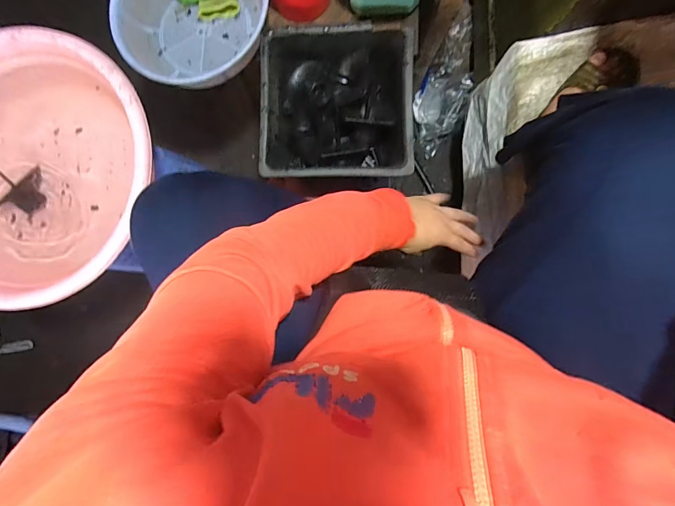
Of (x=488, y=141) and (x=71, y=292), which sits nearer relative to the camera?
(x=71, y=292)

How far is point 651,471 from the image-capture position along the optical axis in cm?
19.7

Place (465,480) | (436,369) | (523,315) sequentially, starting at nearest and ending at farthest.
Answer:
(465,480) < (436,369) < (523,315)

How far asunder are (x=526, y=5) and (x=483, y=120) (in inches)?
9.48

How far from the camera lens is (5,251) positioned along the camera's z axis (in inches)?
25.33

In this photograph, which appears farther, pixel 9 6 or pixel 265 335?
pixel 9 6

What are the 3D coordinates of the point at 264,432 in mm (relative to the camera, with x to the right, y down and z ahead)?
(-32, 76, 174)

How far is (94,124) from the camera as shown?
0.667 meters

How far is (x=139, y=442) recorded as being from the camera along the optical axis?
0.161 metres

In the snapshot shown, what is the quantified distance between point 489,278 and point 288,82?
46.5cm

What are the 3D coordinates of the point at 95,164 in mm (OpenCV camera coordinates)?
(-446, -163, 678)

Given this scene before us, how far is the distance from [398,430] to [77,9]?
2.465 meters

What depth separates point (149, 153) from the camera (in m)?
0.567

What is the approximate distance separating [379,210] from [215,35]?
512mm

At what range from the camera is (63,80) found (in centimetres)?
61.9

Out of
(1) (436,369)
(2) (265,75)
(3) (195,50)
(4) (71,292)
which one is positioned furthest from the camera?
(3) (195,50)

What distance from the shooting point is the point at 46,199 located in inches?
26.07

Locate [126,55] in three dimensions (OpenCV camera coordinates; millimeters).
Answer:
(-361, -338, 617)

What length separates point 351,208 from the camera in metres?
0.430

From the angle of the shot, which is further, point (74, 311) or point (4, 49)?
point (74, 311)

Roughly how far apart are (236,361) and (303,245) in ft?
0.482

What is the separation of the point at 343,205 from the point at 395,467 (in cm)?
28.0

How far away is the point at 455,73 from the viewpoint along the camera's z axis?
1.155m
